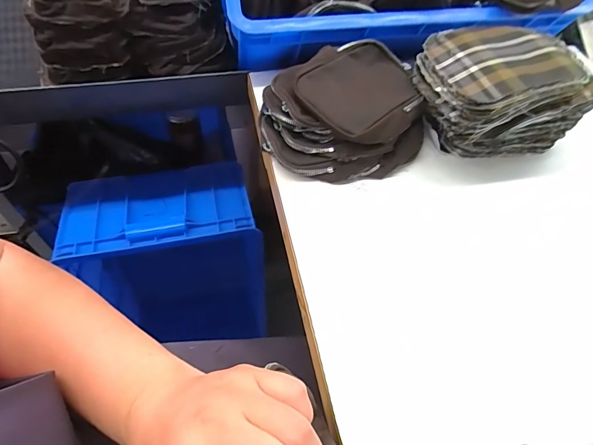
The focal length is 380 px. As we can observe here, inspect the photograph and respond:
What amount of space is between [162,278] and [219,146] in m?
0.42

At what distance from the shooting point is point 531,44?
437 millimetres

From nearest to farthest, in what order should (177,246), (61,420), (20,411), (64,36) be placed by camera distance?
1. (20,411)
2. (61,420)
3. (64,36)
4. (177,246)

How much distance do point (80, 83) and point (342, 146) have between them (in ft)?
1.22

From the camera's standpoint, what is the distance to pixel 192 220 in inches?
26.29

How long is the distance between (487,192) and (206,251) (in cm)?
44.8

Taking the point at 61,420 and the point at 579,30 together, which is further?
the point at 579,30

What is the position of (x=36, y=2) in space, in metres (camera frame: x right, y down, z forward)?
(-0.313, -0.265, 0.443)

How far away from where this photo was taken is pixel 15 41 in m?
0.61

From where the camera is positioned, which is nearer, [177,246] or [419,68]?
[419,68]

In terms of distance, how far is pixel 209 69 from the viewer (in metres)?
0.54

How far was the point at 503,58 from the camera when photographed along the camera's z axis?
0.42m

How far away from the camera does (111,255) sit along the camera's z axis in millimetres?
615

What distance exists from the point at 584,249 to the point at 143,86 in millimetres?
598

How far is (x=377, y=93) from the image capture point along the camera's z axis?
44.3cm

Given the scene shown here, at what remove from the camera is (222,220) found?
67.7 cm

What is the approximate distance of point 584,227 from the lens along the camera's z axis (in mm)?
452

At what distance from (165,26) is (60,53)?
144mm

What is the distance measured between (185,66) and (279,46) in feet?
0.45

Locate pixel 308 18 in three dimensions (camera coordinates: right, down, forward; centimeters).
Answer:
(1.4, -26.2, 49.2)

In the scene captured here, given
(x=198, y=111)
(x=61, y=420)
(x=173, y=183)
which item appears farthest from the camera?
(x=198, y=111)

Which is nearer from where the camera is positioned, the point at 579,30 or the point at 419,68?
the point at 419,68

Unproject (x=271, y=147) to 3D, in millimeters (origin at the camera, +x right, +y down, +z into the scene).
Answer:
(-30, -87, 439)
